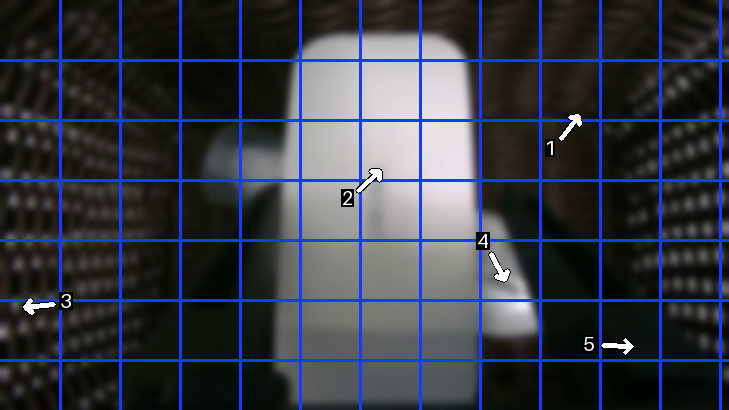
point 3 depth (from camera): 5 in.
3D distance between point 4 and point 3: 7 in.
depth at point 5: 3 in.
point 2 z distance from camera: 4 in.
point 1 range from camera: 7 in.
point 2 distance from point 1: 5 in.
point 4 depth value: 5 in.
